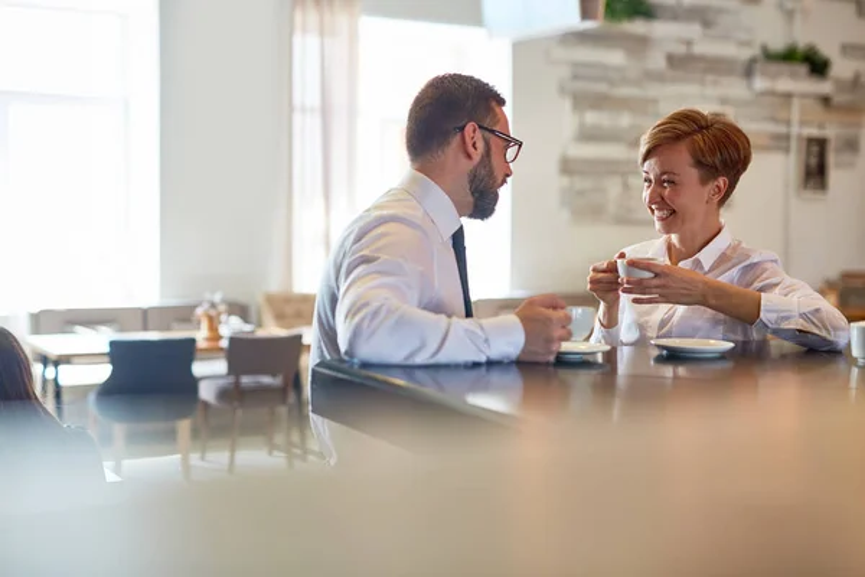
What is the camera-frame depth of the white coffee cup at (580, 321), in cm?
195.2
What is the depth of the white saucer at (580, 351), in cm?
186.8
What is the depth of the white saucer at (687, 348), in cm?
193.4
